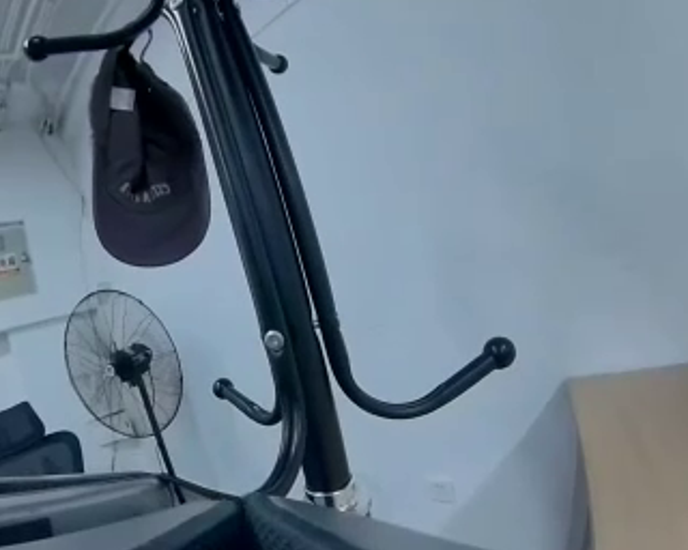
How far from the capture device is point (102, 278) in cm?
203.8

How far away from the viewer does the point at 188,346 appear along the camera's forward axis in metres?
1.692

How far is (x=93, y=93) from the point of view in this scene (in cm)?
31.8

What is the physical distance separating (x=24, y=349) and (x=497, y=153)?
2773mm

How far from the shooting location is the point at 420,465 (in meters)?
1.183

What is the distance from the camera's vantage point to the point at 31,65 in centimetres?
146.2

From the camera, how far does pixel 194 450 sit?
6.070ft

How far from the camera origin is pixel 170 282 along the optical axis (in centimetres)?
168.0

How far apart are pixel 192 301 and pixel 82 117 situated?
1825 millimetres

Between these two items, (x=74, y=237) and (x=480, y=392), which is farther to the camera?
(x=74, y=237)

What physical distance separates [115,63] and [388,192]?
35.33 inches

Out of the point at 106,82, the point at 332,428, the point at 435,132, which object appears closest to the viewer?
the point at 332,428

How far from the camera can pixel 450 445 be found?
1123 millimetres

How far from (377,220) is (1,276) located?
8.007 ft

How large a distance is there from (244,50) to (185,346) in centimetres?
181.4

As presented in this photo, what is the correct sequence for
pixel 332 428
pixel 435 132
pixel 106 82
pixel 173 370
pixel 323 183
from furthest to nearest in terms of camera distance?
pixel 173 370
pixel 323 183
pixel 435 132
pixel 106 82
pixel 332 428

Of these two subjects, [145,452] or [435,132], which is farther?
[145,452]

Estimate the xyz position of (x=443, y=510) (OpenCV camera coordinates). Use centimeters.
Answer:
(46.7, 92.0, 115.4)

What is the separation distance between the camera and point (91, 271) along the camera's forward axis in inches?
82.13

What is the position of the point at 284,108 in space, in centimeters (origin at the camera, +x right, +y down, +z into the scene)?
(-19.9, -65.6, 123.3)

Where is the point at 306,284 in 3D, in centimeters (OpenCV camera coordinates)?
(-2.3, 0.6, 20.2)

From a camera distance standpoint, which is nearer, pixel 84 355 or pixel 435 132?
pixel 435 132

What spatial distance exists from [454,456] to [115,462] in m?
2.269
